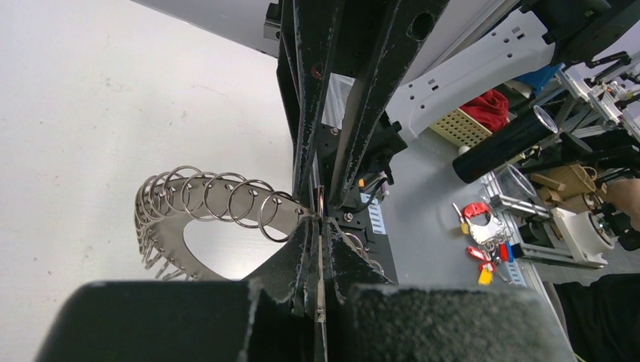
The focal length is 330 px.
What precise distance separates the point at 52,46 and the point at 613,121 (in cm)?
332.2

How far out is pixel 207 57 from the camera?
524mm

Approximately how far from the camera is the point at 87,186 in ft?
1.094

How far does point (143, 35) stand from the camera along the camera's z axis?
47.6 cm

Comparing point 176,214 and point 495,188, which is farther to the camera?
point 495,188

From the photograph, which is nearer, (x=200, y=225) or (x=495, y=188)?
(x=200, y=225)

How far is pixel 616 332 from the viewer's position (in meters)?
0.714

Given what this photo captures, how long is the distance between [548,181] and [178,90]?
3379 millimetres

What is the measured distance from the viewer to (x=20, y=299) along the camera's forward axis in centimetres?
26.4

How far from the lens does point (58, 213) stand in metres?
0.308

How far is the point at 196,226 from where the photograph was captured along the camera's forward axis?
1.231 ft

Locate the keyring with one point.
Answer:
[170, 244]

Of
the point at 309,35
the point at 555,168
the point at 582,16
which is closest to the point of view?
the point at 309,35

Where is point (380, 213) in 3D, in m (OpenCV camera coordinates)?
(0.094, 0.050, 0.557)

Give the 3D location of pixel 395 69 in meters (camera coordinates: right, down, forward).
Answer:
(0.028, -0.045, 0.129)

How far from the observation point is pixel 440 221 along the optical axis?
25.10 inches

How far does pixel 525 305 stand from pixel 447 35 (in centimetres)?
80.8

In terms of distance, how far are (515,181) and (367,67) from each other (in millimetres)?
761
